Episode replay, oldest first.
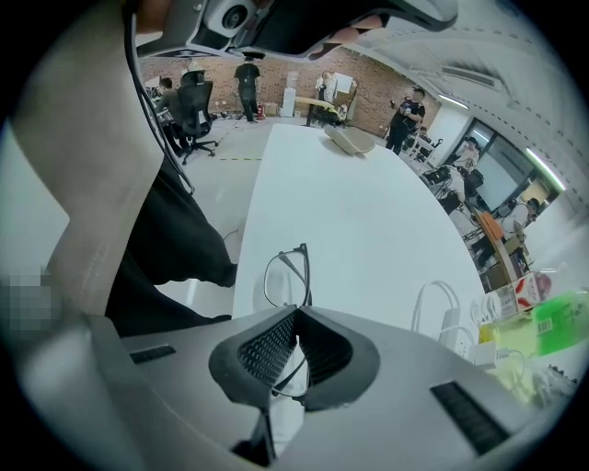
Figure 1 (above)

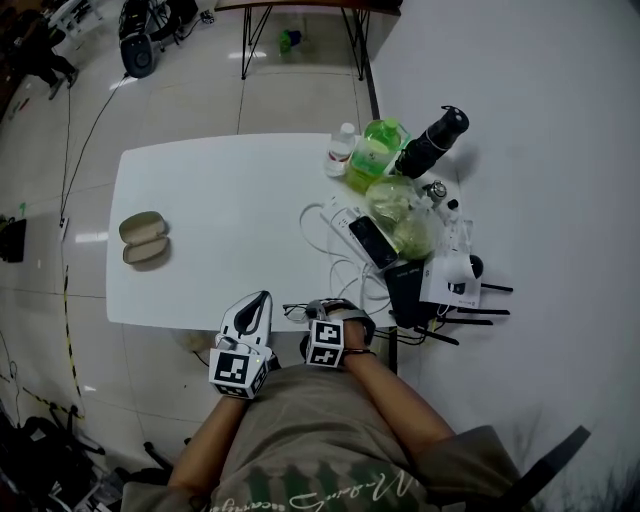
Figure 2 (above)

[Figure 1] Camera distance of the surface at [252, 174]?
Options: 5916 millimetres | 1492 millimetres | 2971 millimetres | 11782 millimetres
1492 millimetres
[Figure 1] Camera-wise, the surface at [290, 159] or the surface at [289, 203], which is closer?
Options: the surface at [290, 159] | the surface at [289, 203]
the surface at [289, 203]
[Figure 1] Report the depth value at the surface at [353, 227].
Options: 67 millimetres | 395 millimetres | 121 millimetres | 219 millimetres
219 millimetres
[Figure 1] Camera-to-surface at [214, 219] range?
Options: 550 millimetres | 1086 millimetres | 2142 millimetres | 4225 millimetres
1086 millimetres
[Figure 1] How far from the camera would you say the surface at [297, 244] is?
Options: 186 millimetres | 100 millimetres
186 millimetres
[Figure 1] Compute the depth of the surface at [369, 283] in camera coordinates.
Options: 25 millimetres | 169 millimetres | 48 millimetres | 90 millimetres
169 millimetres
